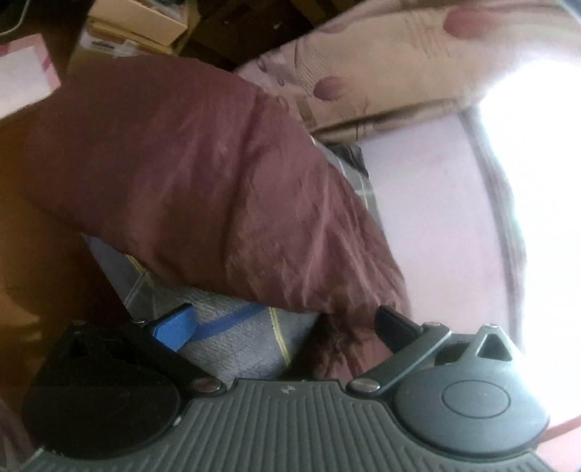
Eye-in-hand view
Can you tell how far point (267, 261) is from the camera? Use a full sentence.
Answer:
The range from the camera to point (267, 261) is 15.8 cm.
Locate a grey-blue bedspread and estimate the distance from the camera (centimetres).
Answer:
(239, 337), 18.9 cm
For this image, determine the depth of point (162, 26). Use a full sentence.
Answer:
In this image, the depth of point (162, 26) is roughly 50.0 cm.
